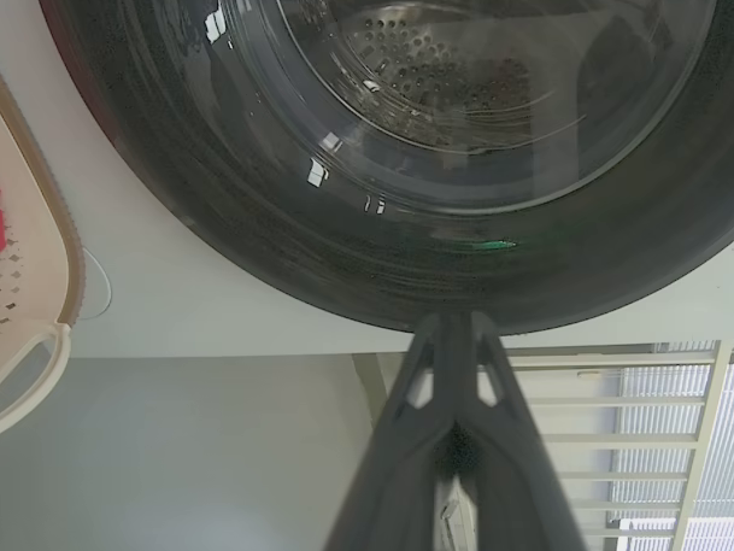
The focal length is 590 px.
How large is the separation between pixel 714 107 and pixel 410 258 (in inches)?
8.90

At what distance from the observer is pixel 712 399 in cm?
167.9

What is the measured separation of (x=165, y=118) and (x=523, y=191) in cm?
24.4

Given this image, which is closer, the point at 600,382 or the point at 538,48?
the point at 538,48

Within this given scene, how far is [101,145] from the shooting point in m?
0.45

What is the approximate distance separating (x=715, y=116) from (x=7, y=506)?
67.7 centimetres

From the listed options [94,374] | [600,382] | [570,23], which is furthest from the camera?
[600,382]

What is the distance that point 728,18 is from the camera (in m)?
0.30

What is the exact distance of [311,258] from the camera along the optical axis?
0.43 meters

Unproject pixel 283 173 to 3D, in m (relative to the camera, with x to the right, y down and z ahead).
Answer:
(-0.056, -0.071, 0.415)

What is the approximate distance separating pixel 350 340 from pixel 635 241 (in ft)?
0.86

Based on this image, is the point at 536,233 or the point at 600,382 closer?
the point at 536,233

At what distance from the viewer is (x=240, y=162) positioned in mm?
406

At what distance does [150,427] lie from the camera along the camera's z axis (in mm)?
820

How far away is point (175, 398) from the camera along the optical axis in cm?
87.5

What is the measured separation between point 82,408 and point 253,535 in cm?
51.0

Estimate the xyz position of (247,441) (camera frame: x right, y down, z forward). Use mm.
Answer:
(-203, 289, 1090)

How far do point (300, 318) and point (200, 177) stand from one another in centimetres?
16.9

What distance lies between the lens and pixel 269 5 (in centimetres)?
39.7

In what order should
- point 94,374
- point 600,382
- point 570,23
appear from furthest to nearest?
point 600,382, point 94,374, point 570,23

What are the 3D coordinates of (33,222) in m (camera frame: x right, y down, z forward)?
(-0.251, -0.041, 0.479)

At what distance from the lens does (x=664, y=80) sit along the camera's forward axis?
13.47 inches

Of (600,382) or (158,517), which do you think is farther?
(600,382)
